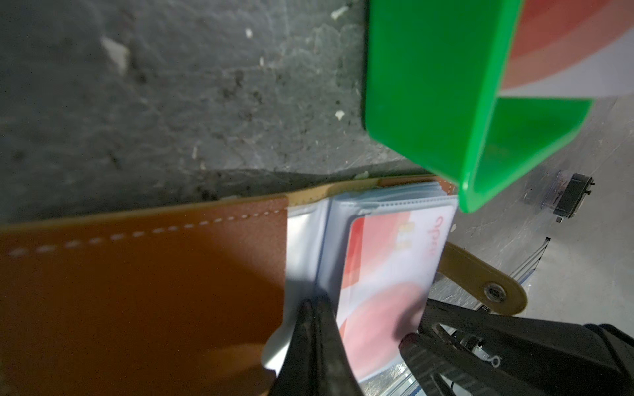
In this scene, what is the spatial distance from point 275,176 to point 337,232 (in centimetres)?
2.8

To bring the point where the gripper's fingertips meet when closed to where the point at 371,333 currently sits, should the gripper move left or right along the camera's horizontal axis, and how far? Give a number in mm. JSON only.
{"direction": "right", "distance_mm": 25}

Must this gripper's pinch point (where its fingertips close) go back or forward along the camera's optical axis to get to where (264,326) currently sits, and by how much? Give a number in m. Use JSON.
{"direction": "back", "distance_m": 0.022}

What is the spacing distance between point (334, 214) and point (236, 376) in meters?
0.06

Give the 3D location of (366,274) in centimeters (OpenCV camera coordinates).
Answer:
(1.9, 3.1, 8.5)

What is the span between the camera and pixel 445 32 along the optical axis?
0.04 metres

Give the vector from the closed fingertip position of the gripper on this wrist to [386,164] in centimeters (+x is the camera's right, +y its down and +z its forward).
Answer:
(3.1, -6.0, 0.1)

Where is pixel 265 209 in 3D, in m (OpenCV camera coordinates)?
(-0.014, 0.006, 0.062)

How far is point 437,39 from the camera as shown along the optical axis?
0.151 ft

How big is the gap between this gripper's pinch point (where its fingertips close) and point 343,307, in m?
0.02

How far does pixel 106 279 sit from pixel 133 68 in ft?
0.13

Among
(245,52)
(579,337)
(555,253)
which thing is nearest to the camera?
(245,52)

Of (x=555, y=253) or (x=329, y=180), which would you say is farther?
(x=555, y=253)

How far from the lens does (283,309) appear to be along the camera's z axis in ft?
0.25

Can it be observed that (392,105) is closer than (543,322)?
Yes

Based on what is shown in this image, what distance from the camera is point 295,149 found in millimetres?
69

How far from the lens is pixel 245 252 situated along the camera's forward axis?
6.0 centimetres

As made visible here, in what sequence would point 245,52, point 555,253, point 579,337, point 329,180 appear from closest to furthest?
point 245,52 → point 329,180 → point 579,337 → point 555,253

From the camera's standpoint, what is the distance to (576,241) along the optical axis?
46.1cm

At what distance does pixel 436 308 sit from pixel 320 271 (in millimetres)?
74

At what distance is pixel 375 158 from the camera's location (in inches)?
3.54

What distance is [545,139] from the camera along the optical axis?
81mm

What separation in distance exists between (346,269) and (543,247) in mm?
620

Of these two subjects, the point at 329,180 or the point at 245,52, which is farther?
the point at 329,180

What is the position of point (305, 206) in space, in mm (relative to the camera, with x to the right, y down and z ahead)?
(-4, 6, 72)

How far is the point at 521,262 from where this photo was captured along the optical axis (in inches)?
15.06

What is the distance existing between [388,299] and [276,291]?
0.173 ft
